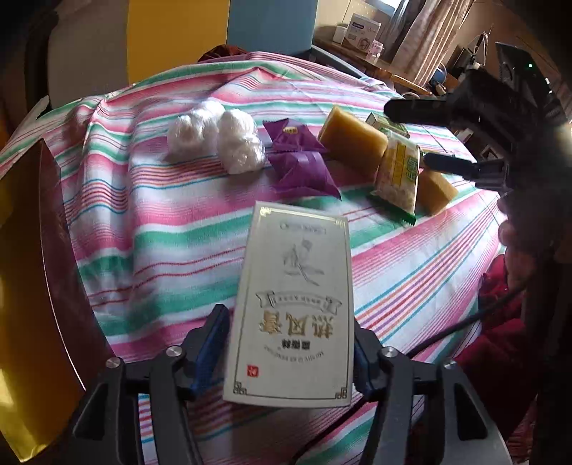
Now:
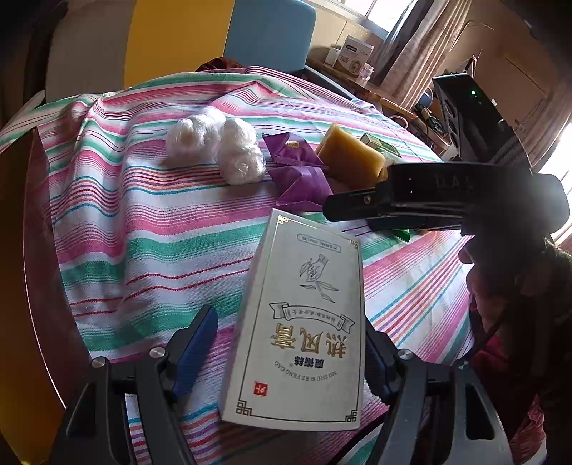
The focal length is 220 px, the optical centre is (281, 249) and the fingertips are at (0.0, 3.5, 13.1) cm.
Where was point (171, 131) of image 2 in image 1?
[171, 128]
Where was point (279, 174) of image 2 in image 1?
[278, 161]
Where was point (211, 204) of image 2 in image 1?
[213, 195]
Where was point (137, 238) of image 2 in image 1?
[145, 231]
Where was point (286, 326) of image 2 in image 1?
[273, 312]
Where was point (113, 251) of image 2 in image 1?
[123, 246]
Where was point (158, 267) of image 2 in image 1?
[164, 257]
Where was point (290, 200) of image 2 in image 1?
[286, 187]
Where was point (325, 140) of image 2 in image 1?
[326, 123]
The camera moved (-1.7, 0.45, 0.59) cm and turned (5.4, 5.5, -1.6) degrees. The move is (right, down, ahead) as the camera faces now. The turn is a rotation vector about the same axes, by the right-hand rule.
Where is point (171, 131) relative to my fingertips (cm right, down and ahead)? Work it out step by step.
In image 1: (171, 128)
Lens distortion: too large to triangulate
Depth: about 15.0 cm
Right of the camera: about -9.3 cm
Down from the camera: about -10.0 cm
Offset = (right, down, depth) - fingertips = (-9.3, -10.0, 15.0) - (0.0, 3.5, 13.1) = (-9.3, -13.5, 1.9) cm
Between the fingers? no
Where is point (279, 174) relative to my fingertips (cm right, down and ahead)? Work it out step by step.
In image 1: (278, 161)
Lens distortion: small
Corrected for the turn = (278, 161) rotated by (-5.4, -5.5, 1.6) degrees = (259, 184)
Parallax in x = 259 - 279 = -20 px
Pixels from centre = 259 - 281 = -22 px
Depth = (focal length * move right - pixels from centre * move ahead) / parallax = (220 * (-1.7) - (-22) * 0.59) / (-20) = (-374 - (-12.98)) / (-20) = -361.02 / (-20) = 18.1 cm
Right of the camera: about -0.2 cm
Down from the camera: about -6.5 cm
Offset = (right, down, depth) - fingertips = (-0.2, -6.5, 18.1) - (0.0, 3.5, 13.1) = (-0.2, -10.0, 5.0) cm
Between the fingers? no
